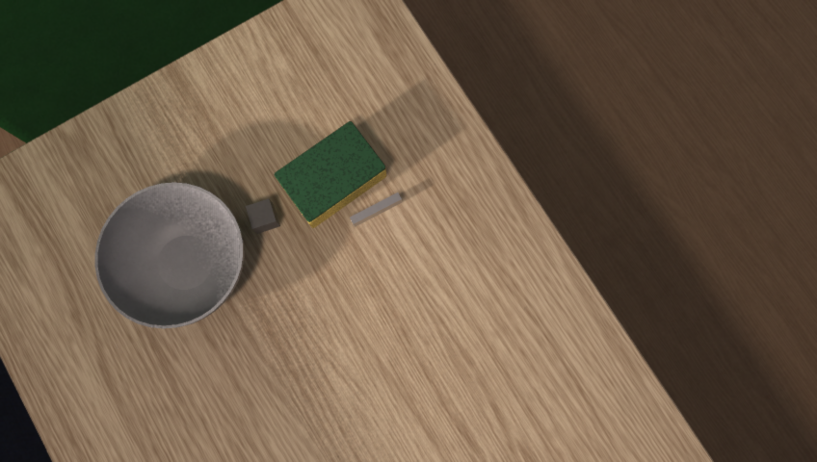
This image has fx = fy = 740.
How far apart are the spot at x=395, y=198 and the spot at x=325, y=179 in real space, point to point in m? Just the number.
0.083

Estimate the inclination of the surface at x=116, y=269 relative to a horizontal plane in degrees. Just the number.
61

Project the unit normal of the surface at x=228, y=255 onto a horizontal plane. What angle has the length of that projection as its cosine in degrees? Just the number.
48

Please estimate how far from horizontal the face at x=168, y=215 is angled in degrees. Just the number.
45

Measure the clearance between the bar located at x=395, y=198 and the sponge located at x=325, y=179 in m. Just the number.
0.017

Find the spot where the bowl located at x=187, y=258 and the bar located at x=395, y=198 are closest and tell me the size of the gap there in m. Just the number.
0.121

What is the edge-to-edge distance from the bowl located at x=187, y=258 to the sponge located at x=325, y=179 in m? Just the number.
0.063

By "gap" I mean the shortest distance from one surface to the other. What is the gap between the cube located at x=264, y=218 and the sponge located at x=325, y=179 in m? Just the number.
0.020

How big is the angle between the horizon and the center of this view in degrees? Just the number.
78

